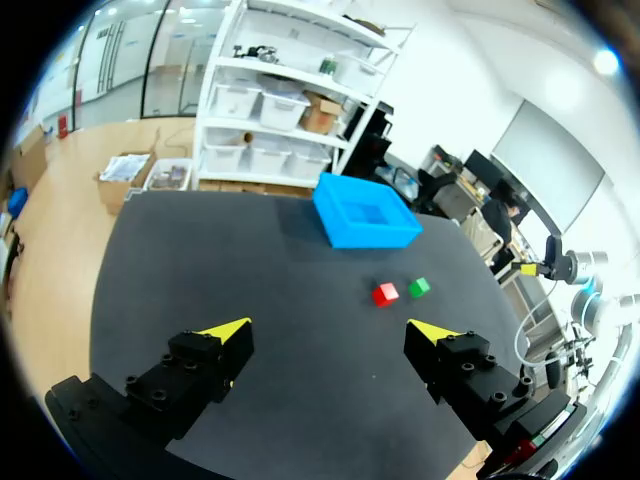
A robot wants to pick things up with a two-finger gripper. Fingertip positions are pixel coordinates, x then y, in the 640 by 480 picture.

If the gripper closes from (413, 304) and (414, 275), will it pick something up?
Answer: Yes

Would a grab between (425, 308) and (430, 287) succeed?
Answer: No

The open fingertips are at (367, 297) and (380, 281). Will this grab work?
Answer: No

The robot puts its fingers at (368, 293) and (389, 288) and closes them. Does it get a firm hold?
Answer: Yes

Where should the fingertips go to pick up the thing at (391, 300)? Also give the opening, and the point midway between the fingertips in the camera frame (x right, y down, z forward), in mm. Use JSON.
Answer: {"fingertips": [[370, 285], [384, 311]], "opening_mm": 55, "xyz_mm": [86, 95, 360]}

